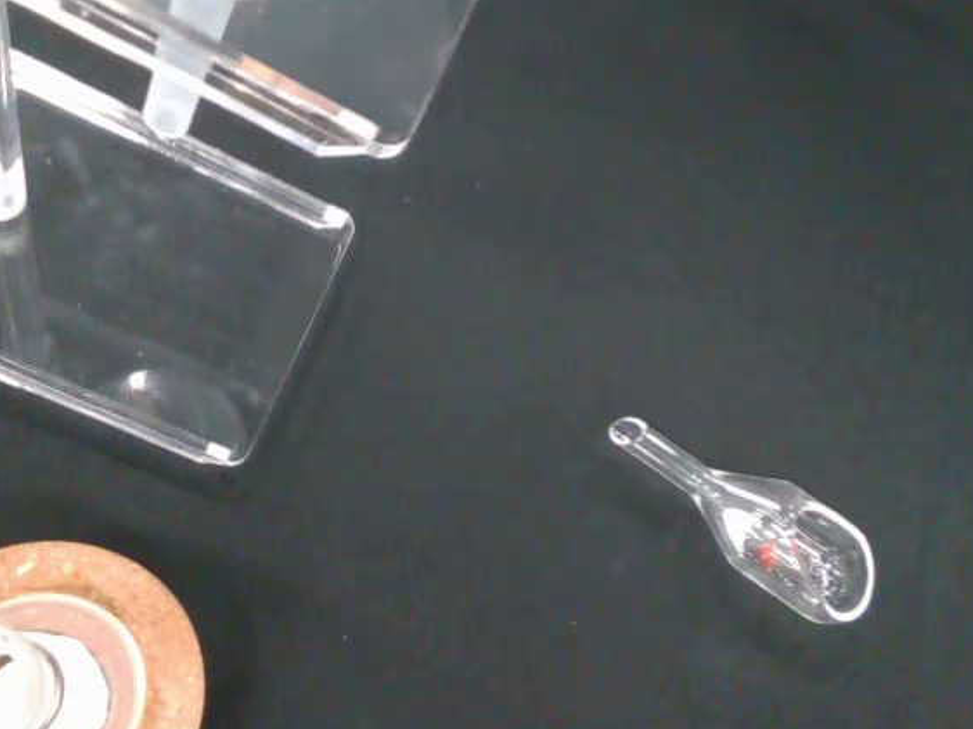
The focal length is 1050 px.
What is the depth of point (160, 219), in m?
0.344
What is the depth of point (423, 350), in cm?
36.2
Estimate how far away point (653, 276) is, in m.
0.405
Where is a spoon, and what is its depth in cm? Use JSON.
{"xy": [757, 530], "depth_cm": 37.6}
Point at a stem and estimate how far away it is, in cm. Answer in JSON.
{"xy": [179, 59], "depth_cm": 17.1}
